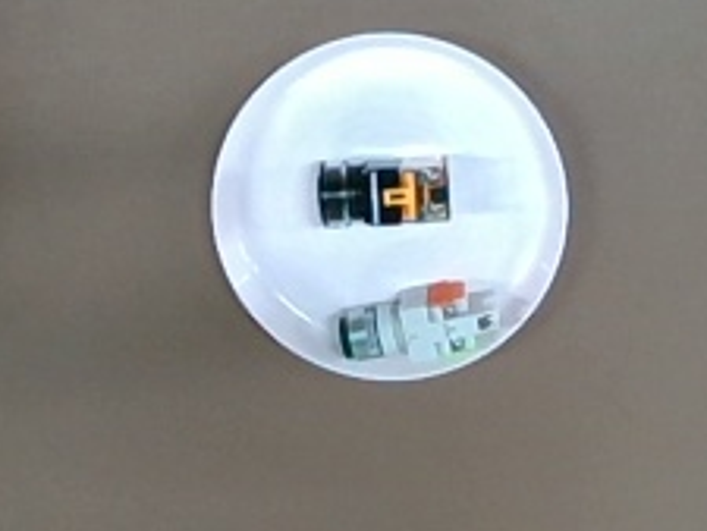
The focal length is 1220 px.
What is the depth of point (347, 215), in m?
0.627
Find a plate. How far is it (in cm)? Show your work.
Pixel: (353, 98)
Opposite edges: (212, 207), (567, 207)
Size in pixels = 567 − 212 = 355 px
Actual size ≈ 18.5 cm
Depth = focal length × actual size ÷ size in pixels = 1220 × 18.5 ÷ 355 = 63.6 cm
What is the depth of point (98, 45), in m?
0.640
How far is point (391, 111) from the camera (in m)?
0.637
